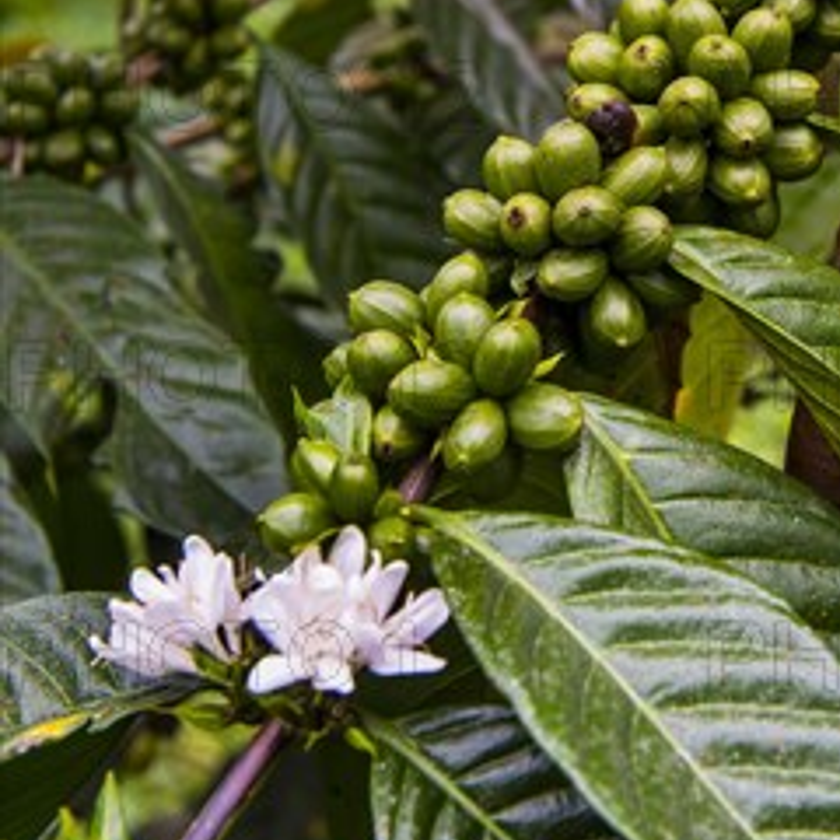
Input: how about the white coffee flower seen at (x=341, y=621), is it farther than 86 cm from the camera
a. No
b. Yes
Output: a. No
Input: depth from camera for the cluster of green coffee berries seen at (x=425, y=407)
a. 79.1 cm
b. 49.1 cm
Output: b. 49.1 cm
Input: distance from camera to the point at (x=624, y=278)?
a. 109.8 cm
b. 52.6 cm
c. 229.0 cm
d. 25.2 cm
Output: b. 52.6 cm
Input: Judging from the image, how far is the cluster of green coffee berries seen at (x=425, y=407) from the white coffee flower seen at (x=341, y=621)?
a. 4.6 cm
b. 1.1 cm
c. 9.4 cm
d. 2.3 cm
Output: a. 4.6 cm
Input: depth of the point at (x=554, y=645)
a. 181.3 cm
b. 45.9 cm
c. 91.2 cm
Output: b. 45.9 cm
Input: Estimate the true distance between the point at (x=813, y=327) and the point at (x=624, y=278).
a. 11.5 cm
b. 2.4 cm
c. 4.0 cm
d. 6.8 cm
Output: c. 4.0 cm
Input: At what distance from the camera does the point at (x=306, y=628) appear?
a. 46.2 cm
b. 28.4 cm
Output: a. 46.2 cm
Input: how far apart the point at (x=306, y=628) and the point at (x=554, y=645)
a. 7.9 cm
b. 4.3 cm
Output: b. 4.3 cm
